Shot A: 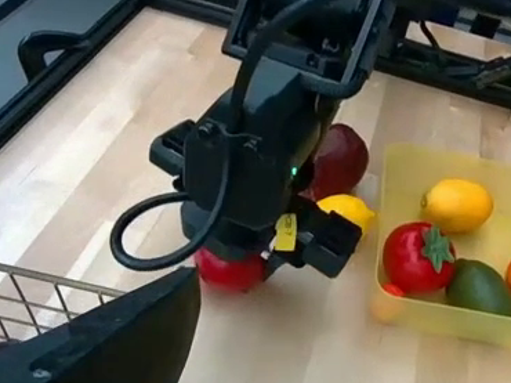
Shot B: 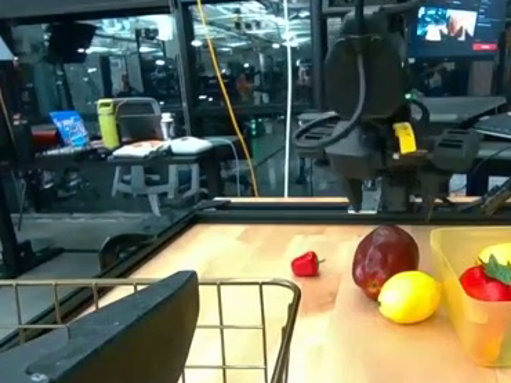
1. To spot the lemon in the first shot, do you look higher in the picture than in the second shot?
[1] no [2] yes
2
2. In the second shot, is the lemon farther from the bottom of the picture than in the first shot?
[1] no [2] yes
1
